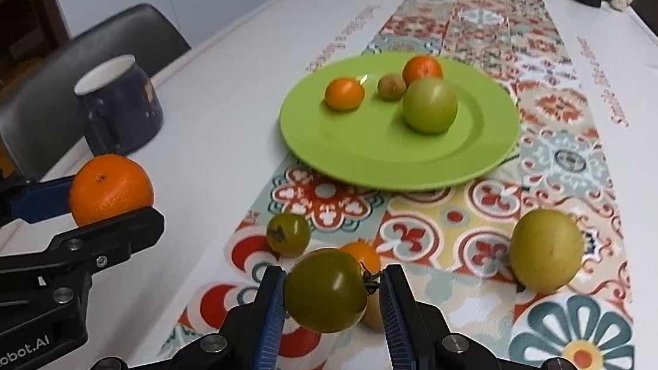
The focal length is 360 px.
Query: Smaller in real life: the small green tomato at (288, 233) or the yellow-green pear at (546, 249)?
1: the yellow-green pear 2: the small green tomato
Result: 2
Query: To get the small green tomato at (288, 233) over to the yellow-green pear at (546, 249), would it have to go right or left in the image?
1: right 2: left
Result: 1
